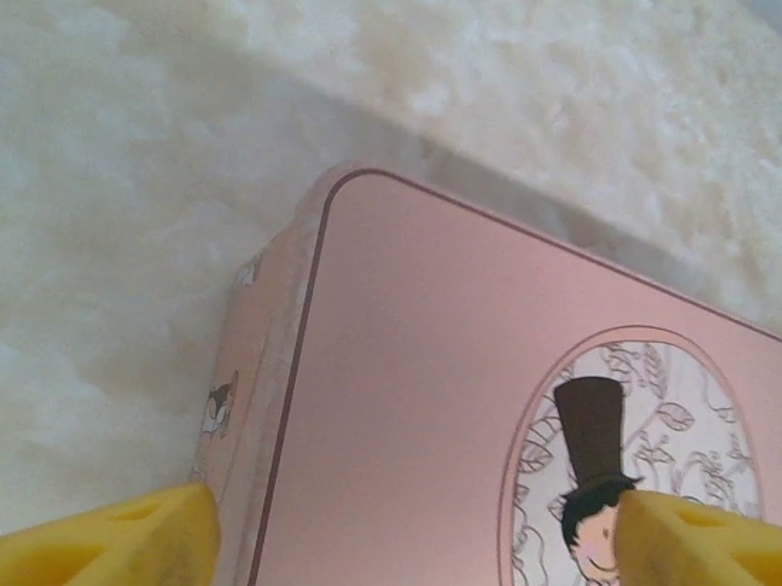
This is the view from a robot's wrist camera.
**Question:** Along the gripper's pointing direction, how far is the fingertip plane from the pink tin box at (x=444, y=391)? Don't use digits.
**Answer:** four centimetres

